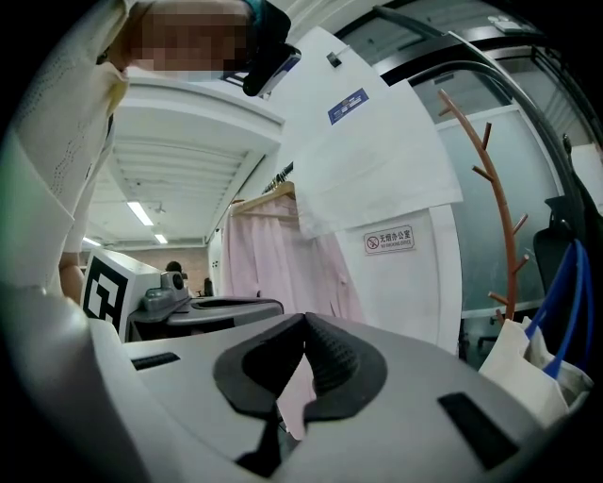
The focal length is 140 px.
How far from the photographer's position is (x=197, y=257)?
205.26 inches

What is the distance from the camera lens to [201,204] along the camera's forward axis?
105.91 inches

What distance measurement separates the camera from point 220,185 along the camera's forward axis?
222.2cm

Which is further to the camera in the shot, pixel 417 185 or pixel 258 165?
pixel 258 165

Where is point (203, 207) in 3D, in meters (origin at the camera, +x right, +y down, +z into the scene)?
(-2.374, -0.876, 2.841)

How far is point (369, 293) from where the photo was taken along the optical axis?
2.309 feet

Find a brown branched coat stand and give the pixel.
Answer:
(490,179)

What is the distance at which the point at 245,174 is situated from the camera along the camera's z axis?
1838mm

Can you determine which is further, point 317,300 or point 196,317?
point 317,300

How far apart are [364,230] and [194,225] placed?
5.005m

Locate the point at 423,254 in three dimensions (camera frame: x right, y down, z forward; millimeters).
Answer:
(511, 41, 515)

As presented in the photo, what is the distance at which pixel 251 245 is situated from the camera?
39.0cm

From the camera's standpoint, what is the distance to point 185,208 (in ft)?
8.584

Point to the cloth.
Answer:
(377,160)

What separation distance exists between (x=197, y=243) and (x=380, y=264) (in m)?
6.618

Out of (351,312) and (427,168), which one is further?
(351,312)

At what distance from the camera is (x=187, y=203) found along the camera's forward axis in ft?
8.094

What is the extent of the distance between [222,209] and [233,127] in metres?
2.288

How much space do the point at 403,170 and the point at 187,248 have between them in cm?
703.1
